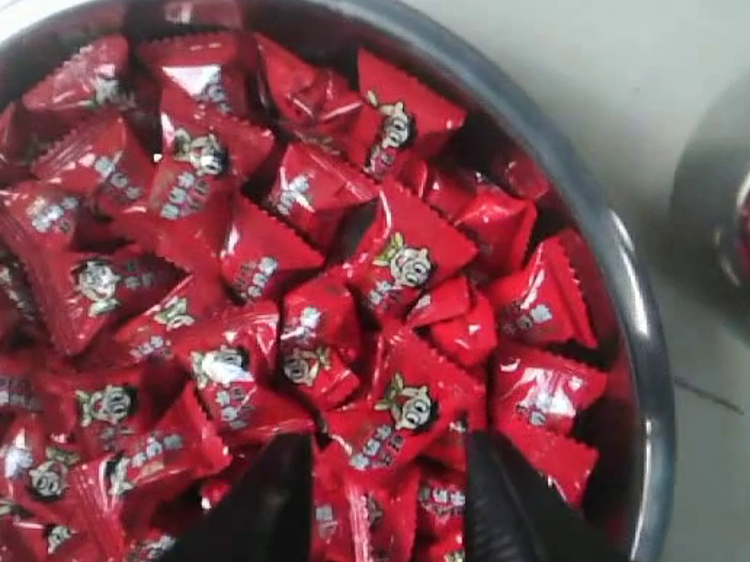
In the tool frame, the steel bowl at (x=319, y=13) is offset from the fingertips by 1.6 cm left, 7.4 cm up and 7.7 cm forward.
The z-distance from the camera to the red candy at (x=542, y=388) is 18.4 cm.
Measured against the claw, the red candy at (x=542, y=388) lies right.
